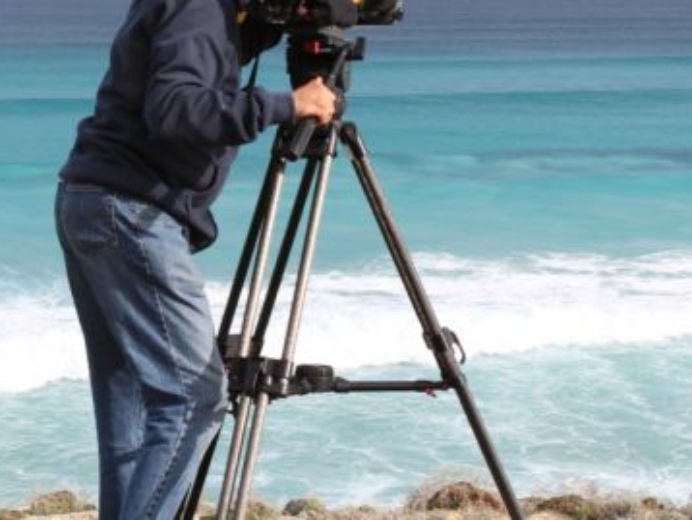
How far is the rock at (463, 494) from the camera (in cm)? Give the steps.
Opposite edges: (424, 504), (501, 503)
Real size ≈ 27.0 cm
Size in pixels = √((501 - 424)² + (504 - 503)²) = 77 px
Focal length ≈ 1410 px
Distance = focal length × real size / size in pixels = 1410 × 27.0 / 77 = 494.4 cm
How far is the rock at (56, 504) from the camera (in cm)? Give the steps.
Opposite edges: (27, 512), (92, 504)
Real size ≈ 24.2 cm
Size in pixels = √((92 - 27)² + (512 - 504)²) = 65 px
Distance = focal length × real size / size in pixels = 1410 × 24.2 / 65 = 525.0 cm
